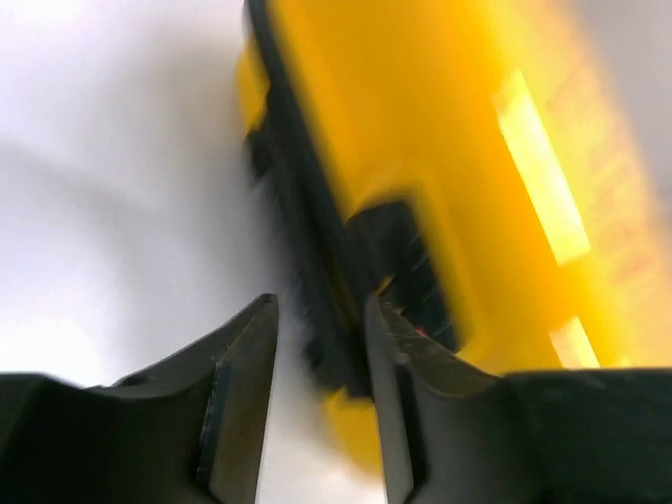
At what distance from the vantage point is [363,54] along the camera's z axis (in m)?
0.191

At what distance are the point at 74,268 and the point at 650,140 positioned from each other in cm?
83.7

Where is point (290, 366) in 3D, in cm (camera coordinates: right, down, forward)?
(-3.9, 8.7, 32.8)

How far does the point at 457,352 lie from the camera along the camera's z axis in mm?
200

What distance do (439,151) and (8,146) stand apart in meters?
0.237

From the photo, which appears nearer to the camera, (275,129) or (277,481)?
(275,129)

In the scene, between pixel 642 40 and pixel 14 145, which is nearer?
pixel 14 145

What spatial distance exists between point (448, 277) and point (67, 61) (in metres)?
0.273

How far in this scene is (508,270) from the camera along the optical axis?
181mm

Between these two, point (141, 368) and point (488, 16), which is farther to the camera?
point (141, 368)

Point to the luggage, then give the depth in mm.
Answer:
(452, 137), 179 mm

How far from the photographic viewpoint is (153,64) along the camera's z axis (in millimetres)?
305

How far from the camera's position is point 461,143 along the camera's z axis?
0.584 ft

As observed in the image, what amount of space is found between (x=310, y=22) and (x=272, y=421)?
0.861ft

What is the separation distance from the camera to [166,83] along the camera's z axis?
1.011 feet

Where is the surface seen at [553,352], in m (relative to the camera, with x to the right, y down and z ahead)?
(0.094, 0.041, 0.179)

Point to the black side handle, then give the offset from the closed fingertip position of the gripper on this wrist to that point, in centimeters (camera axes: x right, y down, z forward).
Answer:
(404,267), offset (3.8, -1.2, 5.3)

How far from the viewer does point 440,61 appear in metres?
0.174

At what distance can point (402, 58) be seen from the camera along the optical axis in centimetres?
18.1
